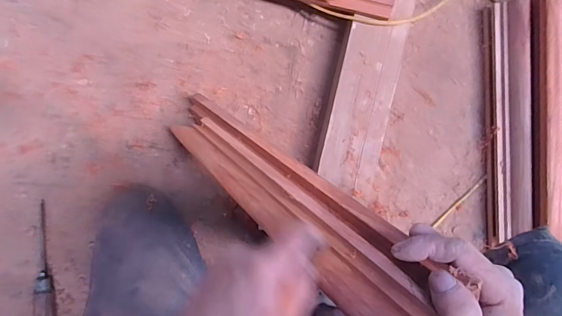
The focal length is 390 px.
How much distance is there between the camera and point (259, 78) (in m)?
0.70

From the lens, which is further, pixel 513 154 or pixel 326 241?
pixel 513 154

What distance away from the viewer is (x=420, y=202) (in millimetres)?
729

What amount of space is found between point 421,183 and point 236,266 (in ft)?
1.77

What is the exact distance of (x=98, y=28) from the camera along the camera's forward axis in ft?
2.20

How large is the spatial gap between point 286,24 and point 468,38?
35.1 centimetres

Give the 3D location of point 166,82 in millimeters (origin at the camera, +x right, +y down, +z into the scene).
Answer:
(-196, -128, 683)

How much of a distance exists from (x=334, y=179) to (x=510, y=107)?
357mm

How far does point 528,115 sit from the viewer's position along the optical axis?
0.68 m

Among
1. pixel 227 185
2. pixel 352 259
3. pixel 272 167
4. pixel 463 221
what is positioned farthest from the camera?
pixel 463 221

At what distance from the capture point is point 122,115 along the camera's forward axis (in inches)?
26.69

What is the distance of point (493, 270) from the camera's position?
26.0 cm

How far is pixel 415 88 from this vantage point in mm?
729

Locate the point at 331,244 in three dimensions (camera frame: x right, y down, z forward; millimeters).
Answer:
(45, 76, 333)

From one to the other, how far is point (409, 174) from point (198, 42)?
455mm

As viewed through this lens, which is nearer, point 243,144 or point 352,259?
point 352,259

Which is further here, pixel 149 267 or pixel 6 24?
pixel 6 24

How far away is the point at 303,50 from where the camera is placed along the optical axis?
707mm

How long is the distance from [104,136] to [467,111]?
66.6cm

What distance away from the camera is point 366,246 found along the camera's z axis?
30.6 cm

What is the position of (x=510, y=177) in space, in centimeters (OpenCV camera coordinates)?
(42.8, 3.7, 69.5)

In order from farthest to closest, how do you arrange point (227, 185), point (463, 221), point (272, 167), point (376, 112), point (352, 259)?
point (463, 221) > point (376, 112) > point (227, 185) > point (272, 167) > point (352, 259)

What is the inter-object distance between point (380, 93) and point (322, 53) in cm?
13.2
